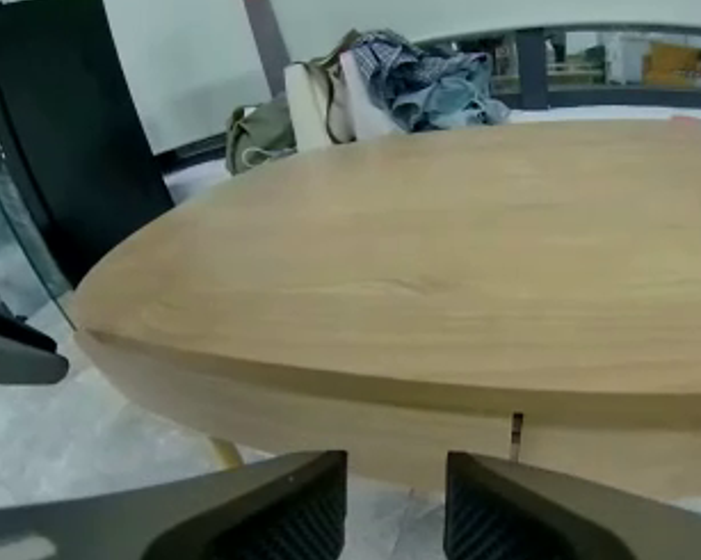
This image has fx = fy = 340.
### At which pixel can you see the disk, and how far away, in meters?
disk not visible

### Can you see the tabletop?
yes

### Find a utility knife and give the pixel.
utility knife not found

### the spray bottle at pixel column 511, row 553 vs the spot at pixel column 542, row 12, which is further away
not in this picture

